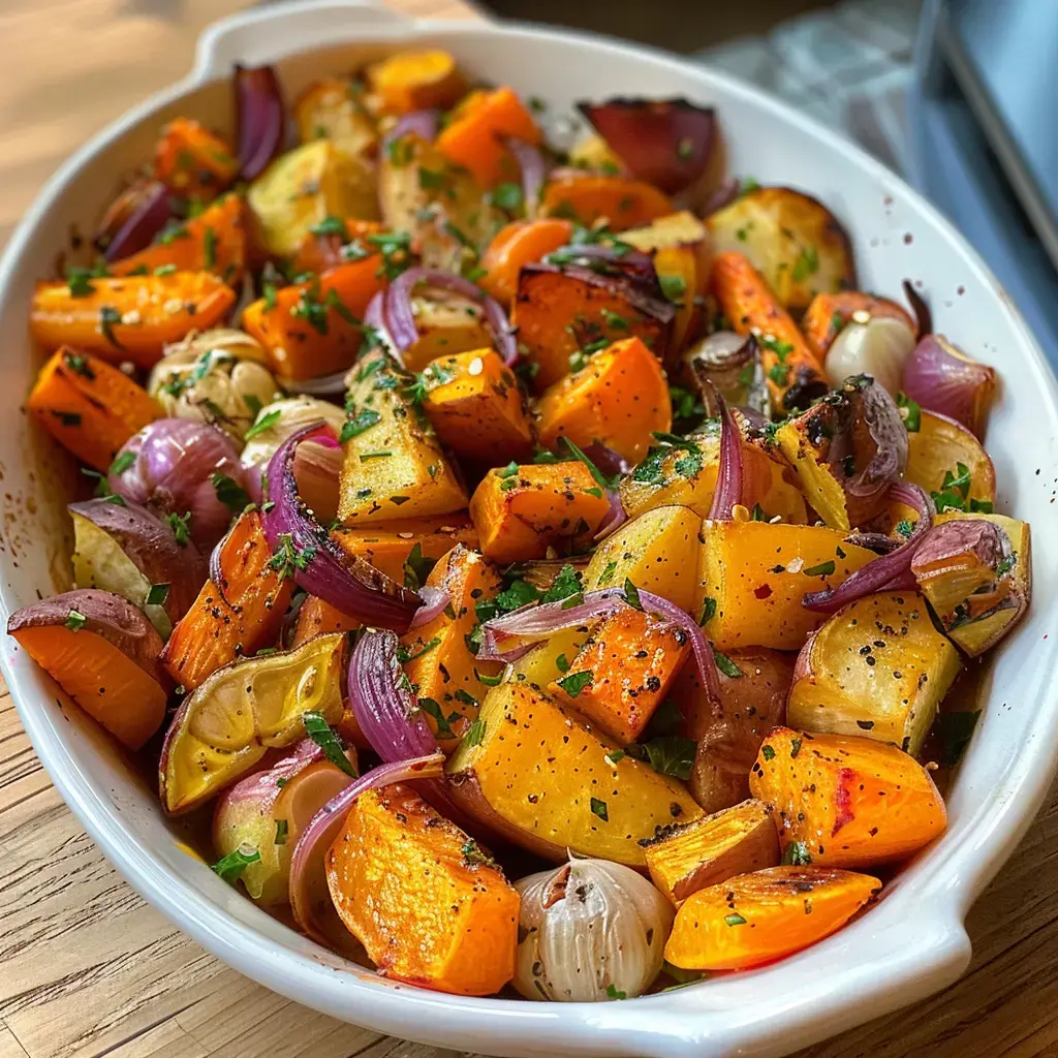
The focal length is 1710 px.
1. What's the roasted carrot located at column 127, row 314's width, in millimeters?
About 25 millimeters.
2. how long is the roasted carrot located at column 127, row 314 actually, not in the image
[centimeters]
Roughly 5.8 centimeters at its longest.
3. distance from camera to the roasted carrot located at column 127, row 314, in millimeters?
It's roughly 487 millimeters from the lens.
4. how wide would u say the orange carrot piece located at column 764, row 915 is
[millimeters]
Something like 18 millimeters.
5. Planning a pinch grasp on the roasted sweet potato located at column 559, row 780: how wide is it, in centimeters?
Looks like 2.9 centimeters.
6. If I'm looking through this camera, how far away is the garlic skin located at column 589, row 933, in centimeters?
I'd estimate 35.1 centimeters.
